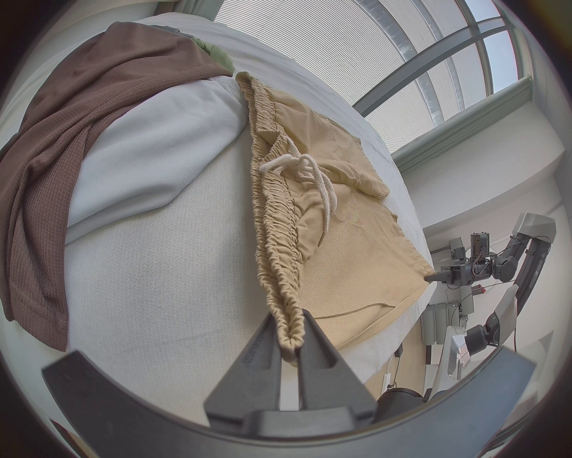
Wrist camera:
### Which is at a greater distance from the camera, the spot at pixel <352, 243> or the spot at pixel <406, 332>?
the spot at pixel <406, 332>

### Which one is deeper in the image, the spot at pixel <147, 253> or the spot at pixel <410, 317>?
the spot at pixel <410, 317>

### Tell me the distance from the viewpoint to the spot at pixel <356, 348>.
172 mm

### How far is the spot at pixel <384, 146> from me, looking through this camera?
1076 mm

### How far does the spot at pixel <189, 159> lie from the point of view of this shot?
118 mm

